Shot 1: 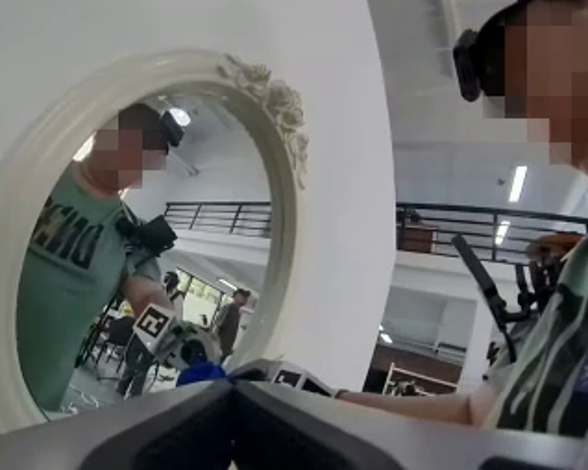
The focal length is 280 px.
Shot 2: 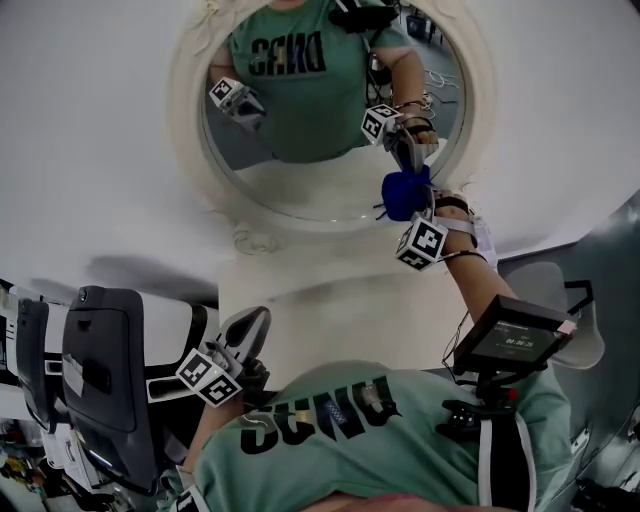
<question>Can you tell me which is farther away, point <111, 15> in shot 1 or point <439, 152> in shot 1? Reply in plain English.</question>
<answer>Between point <111, 15> in shot 1 and point <439, 152> in shot 1, the more distant from the lens is point <439, 152> in shot 1.</answer>
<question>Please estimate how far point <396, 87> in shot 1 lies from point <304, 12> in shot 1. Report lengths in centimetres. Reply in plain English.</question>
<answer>Measured point to point, point <396, 87> in shot 1 and point <304, 12> in shot 1 are 503.4 centimeters apart.</answer>
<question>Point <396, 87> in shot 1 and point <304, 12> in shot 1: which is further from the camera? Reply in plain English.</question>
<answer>Checking point <396, 87> in shot 1 against point <304, 12> in shot 1, the farther from the camera turns out to be point <396, 87> in shot 1.</answer>
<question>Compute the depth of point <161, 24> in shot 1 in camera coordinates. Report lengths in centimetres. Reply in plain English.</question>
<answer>The distance from the camera to point <161, 24> in shot 1 is 29.8 centimeters.</answer>
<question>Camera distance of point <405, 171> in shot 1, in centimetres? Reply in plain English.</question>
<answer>Point <405, 171> in shot 1 has a depth from the camera of 602.4 centimeters.</answer>
